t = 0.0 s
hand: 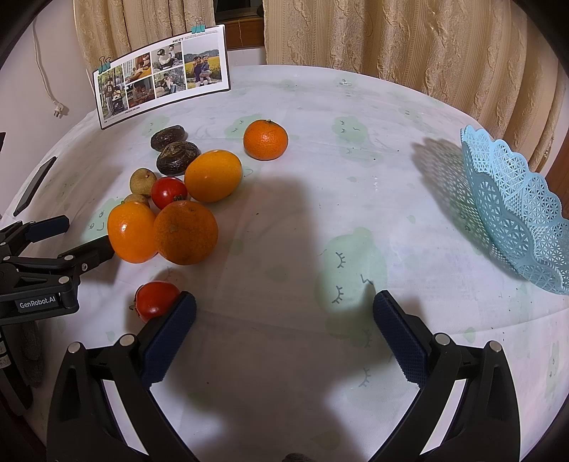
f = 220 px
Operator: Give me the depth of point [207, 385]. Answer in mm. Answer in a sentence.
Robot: It's 87 millimetres away.
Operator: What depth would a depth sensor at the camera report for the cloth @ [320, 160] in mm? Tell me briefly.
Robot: Maybe 188 millimetres.
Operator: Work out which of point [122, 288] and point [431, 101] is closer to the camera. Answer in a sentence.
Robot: It's point [122, 288].
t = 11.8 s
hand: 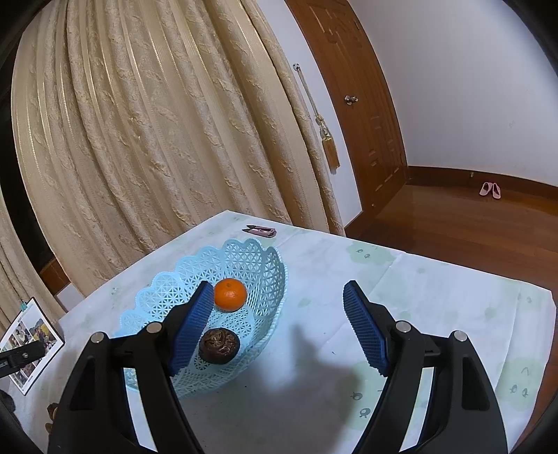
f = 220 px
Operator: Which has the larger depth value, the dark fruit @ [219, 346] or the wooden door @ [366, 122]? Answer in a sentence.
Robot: I think the wooden door.
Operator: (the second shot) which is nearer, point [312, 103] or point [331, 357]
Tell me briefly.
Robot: Closer: point [331, 357]
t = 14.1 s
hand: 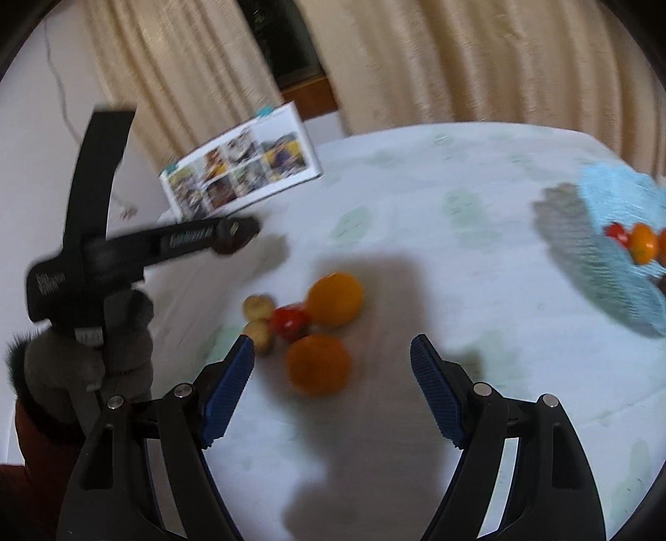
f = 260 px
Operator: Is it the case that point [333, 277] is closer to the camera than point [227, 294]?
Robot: Yep.
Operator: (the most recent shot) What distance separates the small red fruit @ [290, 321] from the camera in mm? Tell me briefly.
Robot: 177 millimetres, roughly.
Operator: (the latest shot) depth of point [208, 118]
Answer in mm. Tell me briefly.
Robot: Roughly 617 millimetres from the viewpoint.
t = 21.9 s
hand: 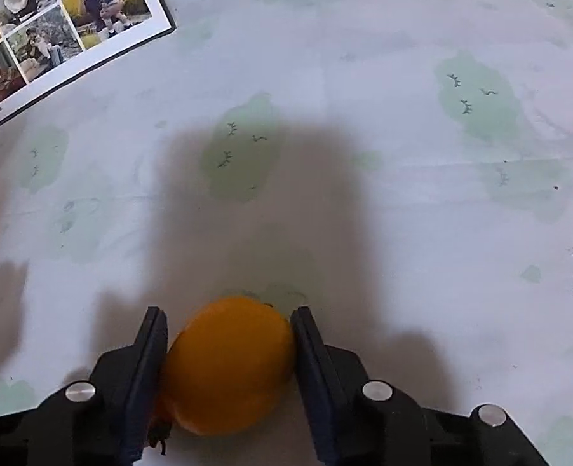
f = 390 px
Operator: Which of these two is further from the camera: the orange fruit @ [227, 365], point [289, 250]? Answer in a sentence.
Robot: The farther one is point [289, 250].
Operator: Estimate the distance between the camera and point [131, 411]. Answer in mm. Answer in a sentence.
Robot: I'd estimate 75 millimetres.
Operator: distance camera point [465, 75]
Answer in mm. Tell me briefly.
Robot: Approximately 184 millimetres.
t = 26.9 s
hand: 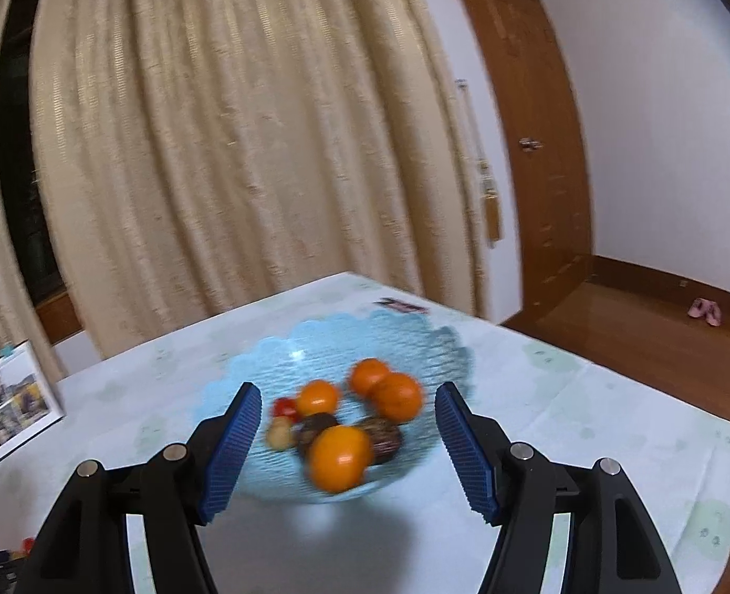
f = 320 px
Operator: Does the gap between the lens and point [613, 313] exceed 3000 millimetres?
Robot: Nope.
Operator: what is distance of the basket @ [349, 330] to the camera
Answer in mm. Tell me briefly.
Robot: Approximately 324 millimetres.
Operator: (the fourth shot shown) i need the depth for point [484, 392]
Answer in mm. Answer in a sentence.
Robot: The depth is 105 millimetres.
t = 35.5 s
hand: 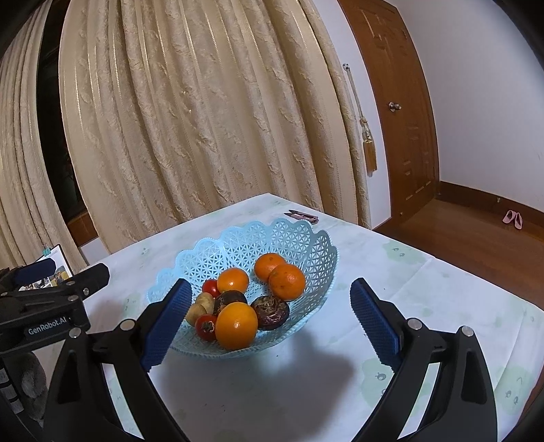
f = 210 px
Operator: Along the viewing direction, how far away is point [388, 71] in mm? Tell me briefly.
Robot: Roughly 1102 millimetres from the viewpoint.
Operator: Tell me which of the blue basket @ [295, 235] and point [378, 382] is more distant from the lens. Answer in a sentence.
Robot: The blue basket @ [295, 235] is further.
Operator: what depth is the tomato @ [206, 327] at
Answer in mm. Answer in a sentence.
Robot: I'd say 172 millimetres.
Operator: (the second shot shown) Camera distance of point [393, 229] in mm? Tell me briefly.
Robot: Around 1476 millimetres.
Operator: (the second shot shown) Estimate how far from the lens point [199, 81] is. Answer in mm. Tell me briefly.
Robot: Estimated at 639 millimetres.
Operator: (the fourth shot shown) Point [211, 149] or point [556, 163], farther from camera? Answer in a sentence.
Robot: I think point [211, 149].
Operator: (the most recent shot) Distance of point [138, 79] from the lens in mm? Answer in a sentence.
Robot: The camera is 472 millimetres from point [138, 79].
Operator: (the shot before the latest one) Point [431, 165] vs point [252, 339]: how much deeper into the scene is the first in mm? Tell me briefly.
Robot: Close to 421 millimetres.
